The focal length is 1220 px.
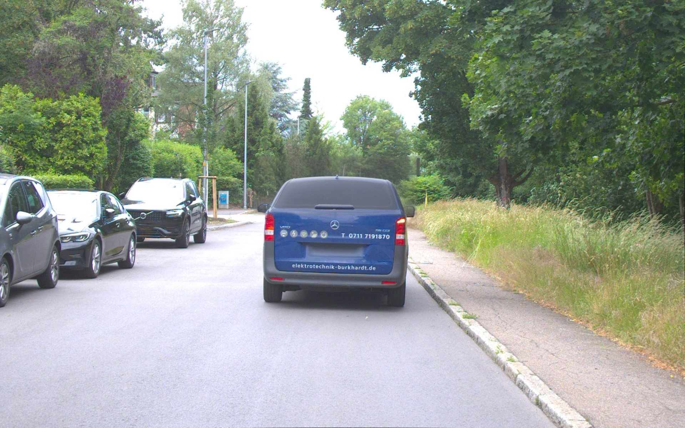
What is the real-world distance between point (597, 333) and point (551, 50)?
11.8 ft

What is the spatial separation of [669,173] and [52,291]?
10.5 metres

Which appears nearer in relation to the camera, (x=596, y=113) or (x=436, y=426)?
(x=436, y=426)

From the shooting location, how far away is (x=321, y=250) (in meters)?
14.6

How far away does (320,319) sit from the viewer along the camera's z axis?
1450 cm

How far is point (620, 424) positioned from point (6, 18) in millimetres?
46248

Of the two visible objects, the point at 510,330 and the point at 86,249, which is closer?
the point at 510,330

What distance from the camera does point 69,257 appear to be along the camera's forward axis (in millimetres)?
17908

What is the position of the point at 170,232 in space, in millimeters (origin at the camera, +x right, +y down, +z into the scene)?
(-4140, 543, 29810)

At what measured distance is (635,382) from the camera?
968 cm

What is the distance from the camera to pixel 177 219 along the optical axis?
2973 cm

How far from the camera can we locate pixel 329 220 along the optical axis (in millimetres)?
14775

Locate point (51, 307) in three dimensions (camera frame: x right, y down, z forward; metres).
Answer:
(-3.49, 1.18, 14.78)

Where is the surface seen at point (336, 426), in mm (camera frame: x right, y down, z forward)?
(-24, 1391, 7879)

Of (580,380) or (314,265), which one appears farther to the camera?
(314,265)

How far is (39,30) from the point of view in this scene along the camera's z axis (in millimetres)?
45640

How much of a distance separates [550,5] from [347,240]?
157 inches

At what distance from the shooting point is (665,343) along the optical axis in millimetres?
10940

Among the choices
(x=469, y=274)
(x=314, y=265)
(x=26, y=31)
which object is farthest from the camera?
(x=26, y=31)

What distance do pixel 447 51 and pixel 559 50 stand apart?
1436 inches

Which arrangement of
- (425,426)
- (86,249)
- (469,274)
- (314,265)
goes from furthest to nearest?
(469,274) > (86,249) > (314,265) > (425,426)

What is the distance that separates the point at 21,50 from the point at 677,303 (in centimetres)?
4018

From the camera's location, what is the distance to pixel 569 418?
788cm
